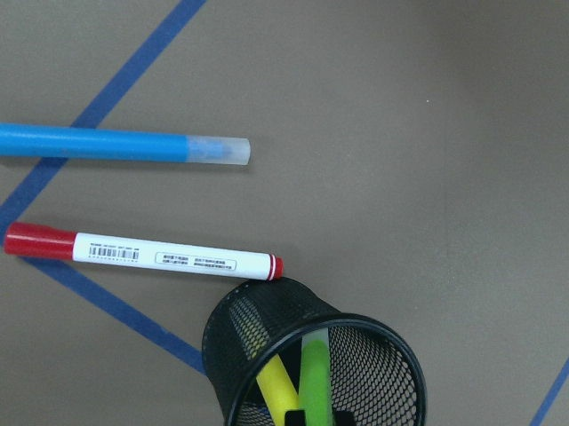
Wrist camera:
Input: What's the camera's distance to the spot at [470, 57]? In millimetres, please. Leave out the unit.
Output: 293
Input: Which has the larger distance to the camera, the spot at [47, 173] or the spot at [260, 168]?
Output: spot at [260, 168]
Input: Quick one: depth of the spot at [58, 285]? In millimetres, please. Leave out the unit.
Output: 217
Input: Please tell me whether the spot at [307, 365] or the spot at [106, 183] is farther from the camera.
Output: spot at [106, 183]
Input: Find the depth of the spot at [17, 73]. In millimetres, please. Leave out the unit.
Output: 207
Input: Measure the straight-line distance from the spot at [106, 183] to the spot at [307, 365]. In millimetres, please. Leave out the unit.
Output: 142
